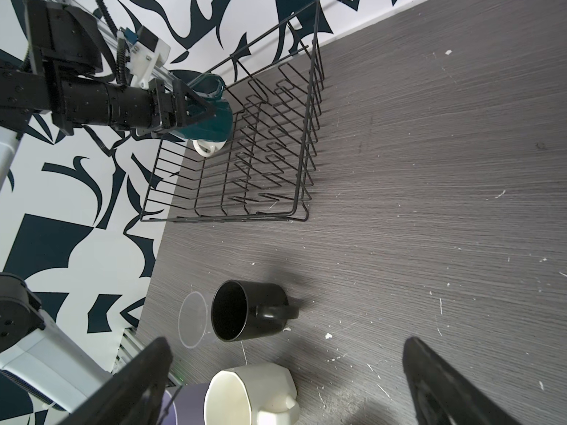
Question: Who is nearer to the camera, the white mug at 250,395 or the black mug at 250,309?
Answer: Between the black mug at 250,309 and the white mug at 250,395, the nearer to the camera turns out to be the white mug.

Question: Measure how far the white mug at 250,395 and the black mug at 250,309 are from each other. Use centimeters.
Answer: The Euclidean distance from the white mug at 250,395 to the black mug at 250,309 measures 9.1 centimeters.

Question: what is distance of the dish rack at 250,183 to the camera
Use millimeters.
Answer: In this image, the depth of the dish rack at 250,183 is roughly 529 millimeters.

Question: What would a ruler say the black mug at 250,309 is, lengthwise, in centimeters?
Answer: Measured end to end, the black mug at 250,309 is approximately 12.1 centimeters.

